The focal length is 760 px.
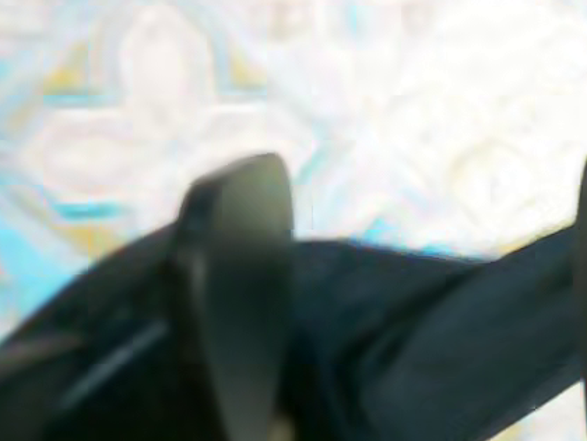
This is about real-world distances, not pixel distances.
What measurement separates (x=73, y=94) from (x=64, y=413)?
0.170 metres

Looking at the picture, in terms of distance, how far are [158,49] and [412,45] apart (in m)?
0.079

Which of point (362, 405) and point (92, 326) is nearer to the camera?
point (92, 326)

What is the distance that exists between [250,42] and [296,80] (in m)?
0.017

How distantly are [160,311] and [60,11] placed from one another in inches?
6.64

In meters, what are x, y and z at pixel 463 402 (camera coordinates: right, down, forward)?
(0.056, 0.060, 0.242)

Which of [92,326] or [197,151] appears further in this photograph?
[197,151]

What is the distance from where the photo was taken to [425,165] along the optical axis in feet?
0.814

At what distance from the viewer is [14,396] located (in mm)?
74

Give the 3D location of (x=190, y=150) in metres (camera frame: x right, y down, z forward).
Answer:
(-0.028, -0.020, 0.237)

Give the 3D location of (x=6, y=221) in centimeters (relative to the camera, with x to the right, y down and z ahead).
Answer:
(-7.6, 0.1, 22.9)

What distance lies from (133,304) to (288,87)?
0.539ft

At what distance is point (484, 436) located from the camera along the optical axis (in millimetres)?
242

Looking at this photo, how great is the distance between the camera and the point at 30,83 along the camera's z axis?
231 millimetres

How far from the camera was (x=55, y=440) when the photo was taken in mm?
76

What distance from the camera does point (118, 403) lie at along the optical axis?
0.082 metres

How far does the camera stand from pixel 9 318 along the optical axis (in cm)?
22.7

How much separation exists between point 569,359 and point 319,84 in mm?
124

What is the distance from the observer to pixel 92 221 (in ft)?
0.762

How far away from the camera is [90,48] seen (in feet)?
0.769
